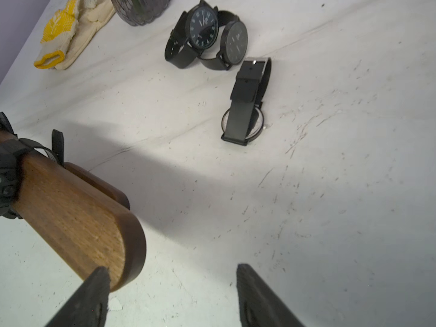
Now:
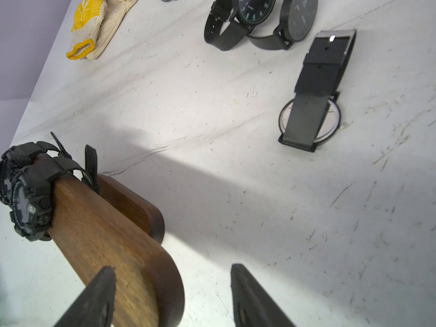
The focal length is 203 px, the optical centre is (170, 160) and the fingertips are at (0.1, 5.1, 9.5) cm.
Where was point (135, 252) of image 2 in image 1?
[106, 210]
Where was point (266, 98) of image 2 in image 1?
[212, 106]
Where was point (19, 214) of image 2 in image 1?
out of view
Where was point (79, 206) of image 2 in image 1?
[52, 178]
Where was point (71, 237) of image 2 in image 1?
[42, 208]
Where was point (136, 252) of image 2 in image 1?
[107, 210]
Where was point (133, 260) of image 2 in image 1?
[104, 217]
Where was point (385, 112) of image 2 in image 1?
[292, 116]
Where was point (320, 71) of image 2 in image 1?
[247, 84]
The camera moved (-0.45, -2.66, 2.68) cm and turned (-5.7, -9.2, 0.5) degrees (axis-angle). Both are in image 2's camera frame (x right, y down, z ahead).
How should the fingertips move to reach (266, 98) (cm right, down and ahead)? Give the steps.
Match in image 1: (212, 106)
Lens distortion: small
Without the rotation = (212, 106) rotated by (5.7, 9.2, -0.5) degrees = (249, 80)
Disparity in y = 80 - 98 = -18 px
Pixels from centre = 80 - 160 = -80 px
Depth = (focal length × move down - pixels from centre × move ahead) / disparity = (203 × (-2.66) - (-80) × 2.68) / (-18) = (-539.98 - (-214.4)) / (-18) = -325.58 / (-18) = 18.1 cm
Right of the camera ≈ 8.5 cm
Down from the camera ≈ -5.1 cm
From the fingertips = (right, down, depth) - fingertips = (8.5, -5.1, 18.1) - (0.1, 5.1, 9.5) = (8.4, -10.2, 8.6) cm
Between the fingers? no
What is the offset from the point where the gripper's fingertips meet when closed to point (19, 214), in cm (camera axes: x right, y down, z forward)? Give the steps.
Match in image 1: out of view, so can't triangulate
Depth by eye ≈ 17.1 cm
Right of the camera ≈ -12.7 cm
Down from the camera ≈ 4.3 cm
From the fingertips = (right, down, depth) - fingertips = (-12.7, 4.3, 17.1) - (0.1, 5.1, 9.5) = (-12.8, -0.8, 7.6) cm
Between the fingers? no
